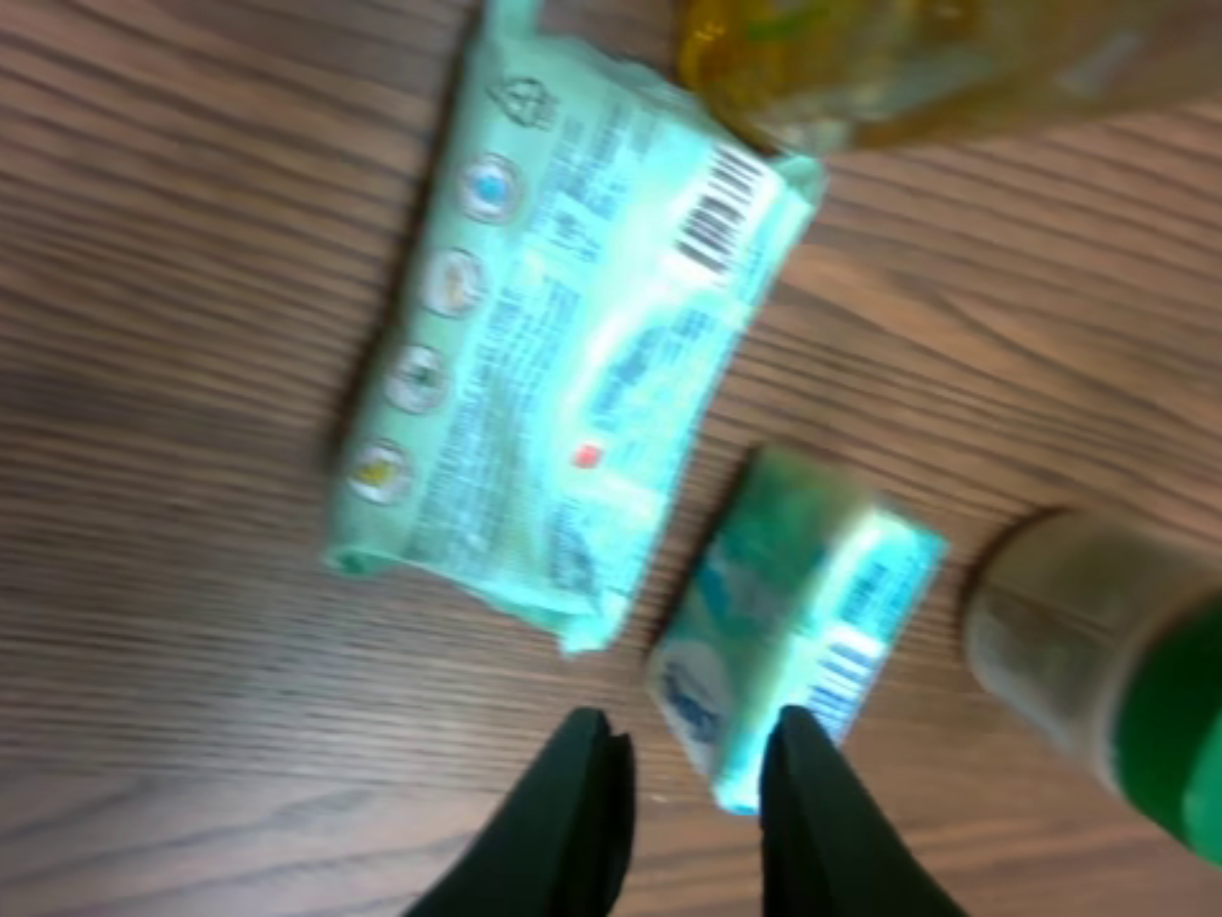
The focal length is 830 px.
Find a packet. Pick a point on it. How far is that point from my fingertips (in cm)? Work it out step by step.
Where the fingertips would meet: at (661, 754), depth ≈ 9.5 cm
Packet: at (612, 227), depth ≈ 16.3 cm
Ahead = object depth - fingertip depth = 16.3 - 9.5 = 6.8 cm
Right of the fingertips ≈ -1.0 cm
Down from the fingertips ≈ -8.0 cm
Straight-line distance = sqrt(ahead^2 + right^2 + down^2) = sqrt(6.8^2 + (-1.0)^2 + (-8.0)^2) = 10.5 cm
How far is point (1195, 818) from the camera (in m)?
0.188
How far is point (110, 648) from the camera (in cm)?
18.1
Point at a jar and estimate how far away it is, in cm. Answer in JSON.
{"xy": [1207, 691], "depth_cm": 18.5}
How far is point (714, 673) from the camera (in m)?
0.197
